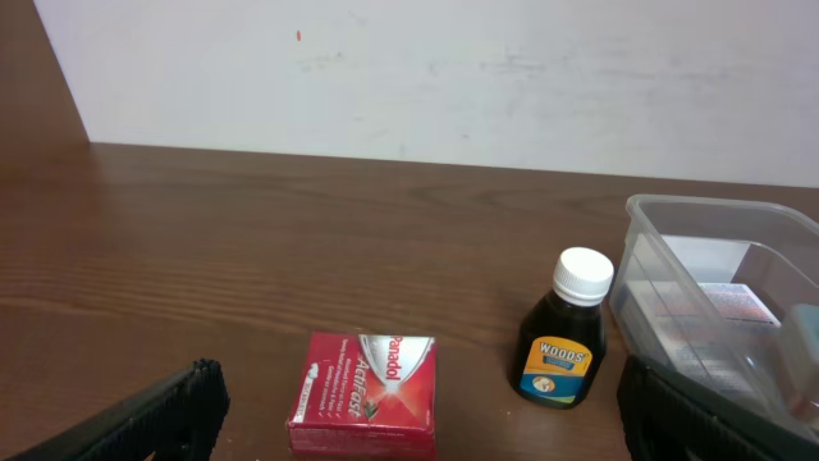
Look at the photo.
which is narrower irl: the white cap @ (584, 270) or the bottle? white cap
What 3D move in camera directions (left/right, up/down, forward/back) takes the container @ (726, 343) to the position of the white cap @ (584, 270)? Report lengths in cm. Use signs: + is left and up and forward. [+8.7, +4.3, -0.9]
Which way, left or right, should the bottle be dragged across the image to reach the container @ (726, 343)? right
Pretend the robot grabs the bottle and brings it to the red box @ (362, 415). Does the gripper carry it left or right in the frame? left
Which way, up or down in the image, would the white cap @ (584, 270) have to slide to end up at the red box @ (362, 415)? down
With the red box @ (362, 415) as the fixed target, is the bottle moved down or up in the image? down
